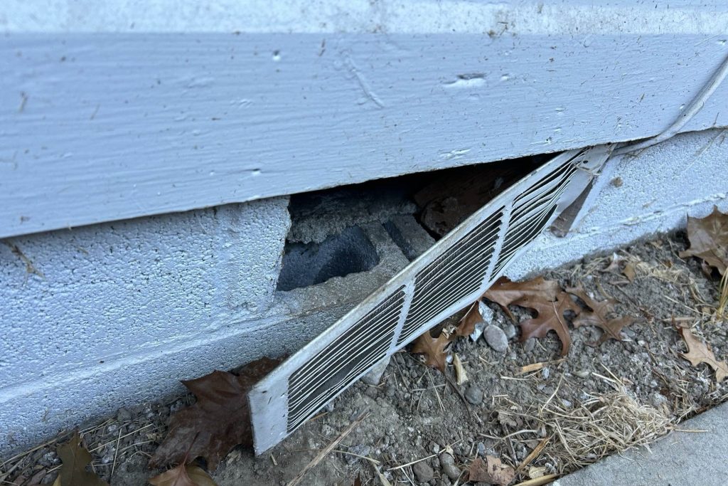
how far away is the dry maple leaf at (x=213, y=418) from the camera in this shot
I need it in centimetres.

59.9

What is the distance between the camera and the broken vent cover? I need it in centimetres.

59.0

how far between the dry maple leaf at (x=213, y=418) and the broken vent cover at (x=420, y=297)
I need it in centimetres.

19.6

